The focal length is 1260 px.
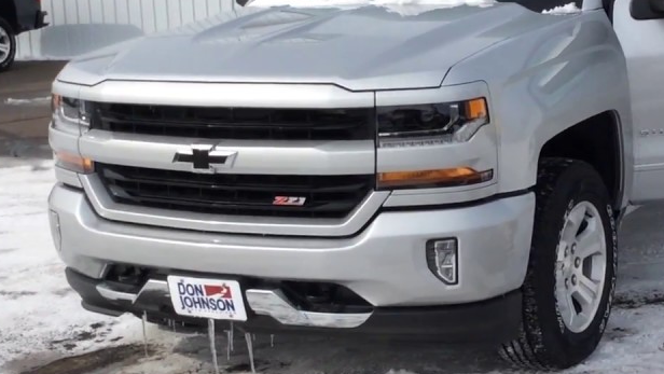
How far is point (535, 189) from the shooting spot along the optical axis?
4386 mm

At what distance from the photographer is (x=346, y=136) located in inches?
161

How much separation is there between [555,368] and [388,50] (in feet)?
4.34

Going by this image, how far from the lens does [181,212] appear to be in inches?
173

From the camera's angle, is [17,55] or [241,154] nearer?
[241,154]

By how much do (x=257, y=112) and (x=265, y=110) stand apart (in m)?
0.04

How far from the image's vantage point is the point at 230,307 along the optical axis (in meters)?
4.28

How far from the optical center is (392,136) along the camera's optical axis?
13.2ft

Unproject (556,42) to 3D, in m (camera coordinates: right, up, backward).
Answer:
(0.83, 0.53, -4.60)

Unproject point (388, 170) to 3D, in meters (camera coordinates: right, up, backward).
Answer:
(0.18, 0.05, -4.05)

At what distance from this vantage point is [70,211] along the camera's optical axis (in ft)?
15.2

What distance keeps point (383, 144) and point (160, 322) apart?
1120mm

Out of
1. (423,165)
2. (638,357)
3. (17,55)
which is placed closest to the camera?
(423,165)

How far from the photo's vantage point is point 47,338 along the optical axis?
555 cm

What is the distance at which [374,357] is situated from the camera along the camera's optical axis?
5066 millimetres

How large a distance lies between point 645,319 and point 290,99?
2.08m

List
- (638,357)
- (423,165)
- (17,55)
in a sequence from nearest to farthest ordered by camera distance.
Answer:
(423,165) → (638,357) → (17,55)

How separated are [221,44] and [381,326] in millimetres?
1239

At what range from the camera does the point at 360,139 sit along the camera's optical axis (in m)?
4.07

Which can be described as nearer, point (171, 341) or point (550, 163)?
point (550, 163)

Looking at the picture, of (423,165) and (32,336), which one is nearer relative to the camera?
(423,165)

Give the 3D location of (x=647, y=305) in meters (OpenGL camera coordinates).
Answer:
(1.39, -0.53, -5.49)

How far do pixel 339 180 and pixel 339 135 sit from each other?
0.48 feet
